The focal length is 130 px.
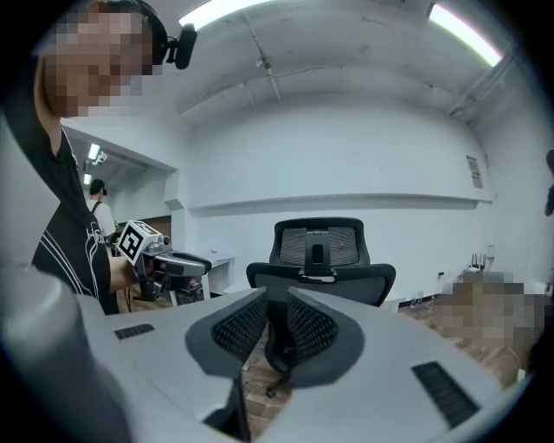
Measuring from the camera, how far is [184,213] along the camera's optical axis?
1824 millimetres

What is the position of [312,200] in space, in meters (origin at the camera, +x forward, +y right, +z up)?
(1.445, 0.410, 0.248)

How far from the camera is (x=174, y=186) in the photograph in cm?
173.1

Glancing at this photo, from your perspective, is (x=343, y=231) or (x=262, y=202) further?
(x=262, y=202)

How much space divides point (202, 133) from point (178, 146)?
0.462 metres

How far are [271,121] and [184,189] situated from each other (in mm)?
1677

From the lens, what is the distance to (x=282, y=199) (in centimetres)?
149.2

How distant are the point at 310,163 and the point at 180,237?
7.214 ft

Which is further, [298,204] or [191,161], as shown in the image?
[191,161]

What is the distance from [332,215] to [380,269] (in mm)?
1125

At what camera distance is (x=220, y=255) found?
5.600ft

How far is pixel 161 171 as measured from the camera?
7.019 ft

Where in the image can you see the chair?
(315,260)

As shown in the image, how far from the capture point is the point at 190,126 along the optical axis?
182.0cm

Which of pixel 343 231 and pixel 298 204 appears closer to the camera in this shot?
pixel 343 231

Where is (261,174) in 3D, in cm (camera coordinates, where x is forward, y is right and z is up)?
(152.8, -18.2, 58.1)

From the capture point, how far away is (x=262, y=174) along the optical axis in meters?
1.524

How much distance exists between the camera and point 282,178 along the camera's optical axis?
4.788 feet
